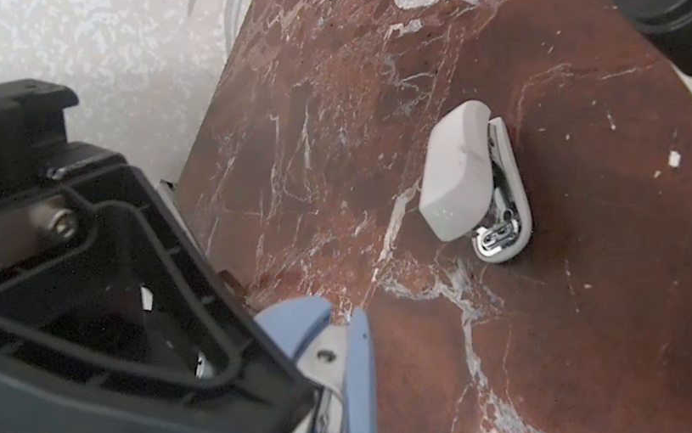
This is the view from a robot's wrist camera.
<question>How far is pixel <477, 219> from me, looking through this camera?
A. 94 centimeters
B. 44 centimeters
C. 21 centimeters
D. 198 centimeters</question>
<answer>C.</answer>
<question>Under 50 centimeters from the camera, the small white stapler at <466, 179>?
A. Yes
B. No</question>
<answer>A.</answer>
<question>Pixel <33, 268> or pixel <631, 177>, farther from camera?
A. pixel <33, 268>
B. pixel <631, 177></question>
<answer>B.</answer>
